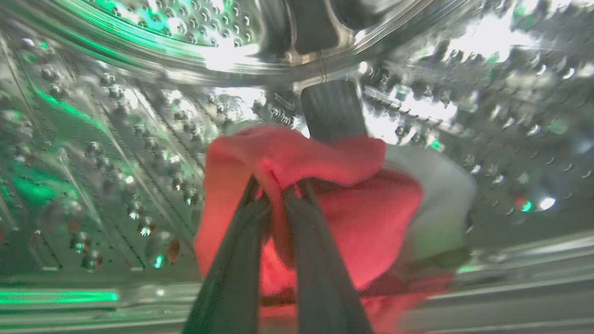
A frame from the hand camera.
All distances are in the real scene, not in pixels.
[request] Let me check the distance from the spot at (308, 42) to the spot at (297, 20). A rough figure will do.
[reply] 3 cm
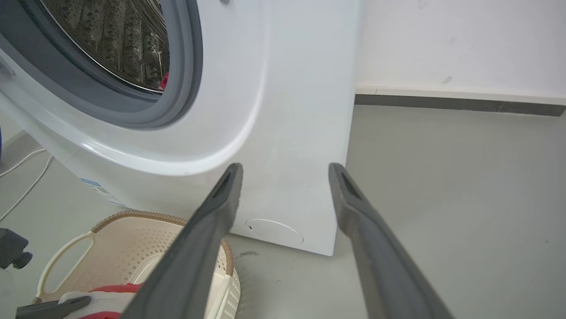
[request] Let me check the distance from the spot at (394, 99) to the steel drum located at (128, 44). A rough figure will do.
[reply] 84 cm
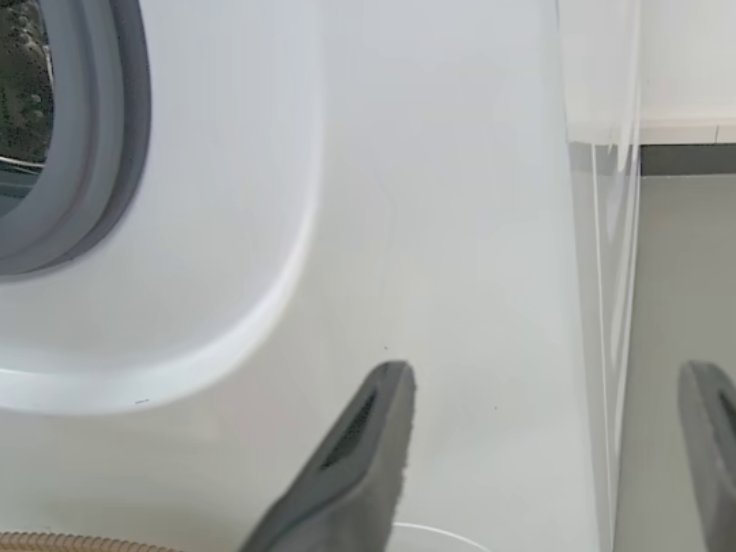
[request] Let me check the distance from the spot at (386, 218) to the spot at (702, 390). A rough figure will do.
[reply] 16 cm
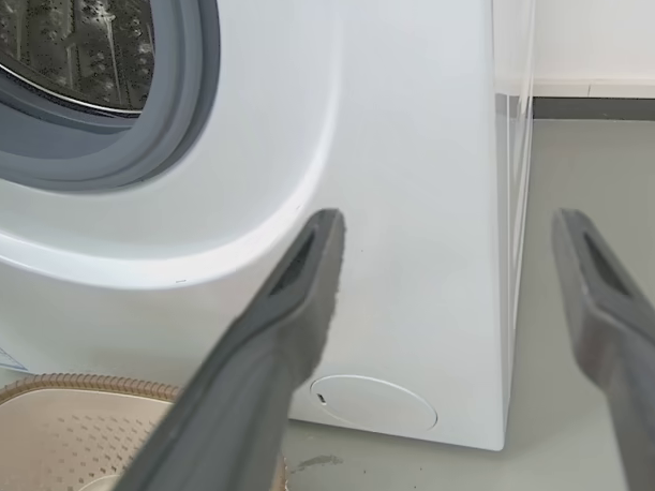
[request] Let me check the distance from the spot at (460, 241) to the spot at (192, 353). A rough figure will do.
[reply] 30 cm
